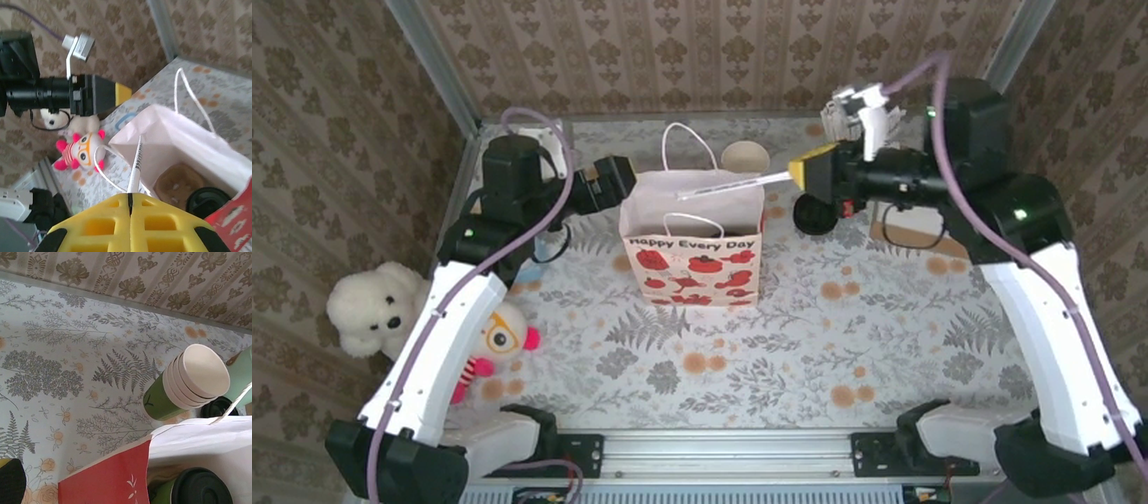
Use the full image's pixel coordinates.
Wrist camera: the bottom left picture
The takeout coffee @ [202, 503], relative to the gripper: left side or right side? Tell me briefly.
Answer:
For the takeout coffee @ [202, 503], it's right.
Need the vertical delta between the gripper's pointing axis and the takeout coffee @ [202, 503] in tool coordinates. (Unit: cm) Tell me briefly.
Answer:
Estimate: 19.0 cm down.
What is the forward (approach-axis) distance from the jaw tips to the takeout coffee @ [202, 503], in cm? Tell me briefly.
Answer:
13.0 cm ahead.
